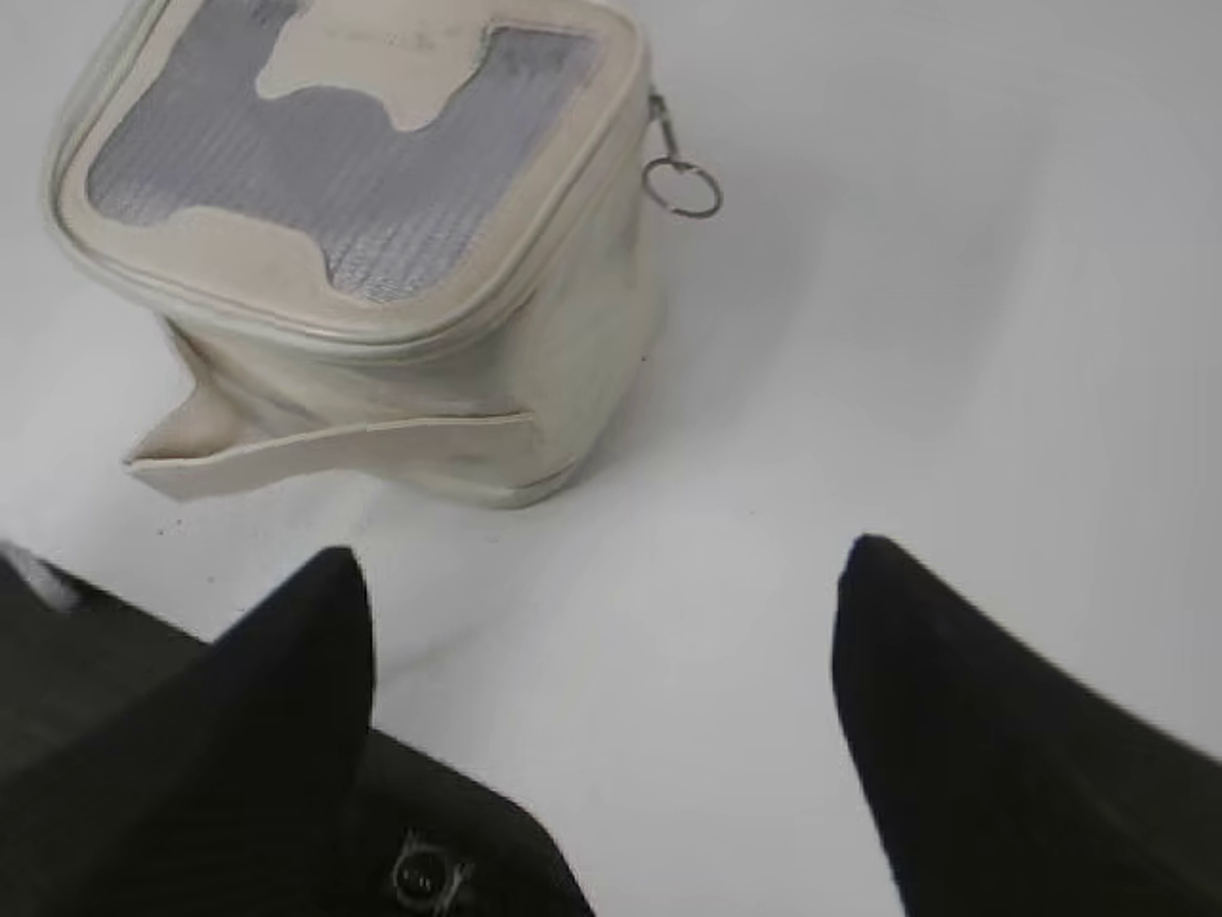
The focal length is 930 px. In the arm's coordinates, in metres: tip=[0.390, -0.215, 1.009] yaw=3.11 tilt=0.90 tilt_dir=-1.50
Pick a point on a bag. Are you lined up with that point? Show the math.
Bag: pixel (480, 365)
Where the gripper would land, going straight down: (685, 789)
Offset right in the image ≈ -0.046 m
Offset up in the image ≈ 0.102 m
Image right, in the arm's axes = (cos(yaw), sin(yaw)) = (cos(3.11), sin(3.11)) = (-1.000, 0.032)
Image up, in the arm's axes = (-sin(yaw), cos(yaw)) = (-0.032, -1.000)
Move = offset right × image right + offset up × image up = -0.046 × (-1.000, 0.032) + 0.102 × (-0.032, -1.000) = (0.043, -0.103) m
New position = tip + move = (0.390, -0.215) + (0.043, -0.103) = (0.433, -0.318) m
Distance to move = √(0.043² + (-0.103)²) = 0.112 m
Lined up (within 0.02 m)? 0.112 ≥ 0.02, so no
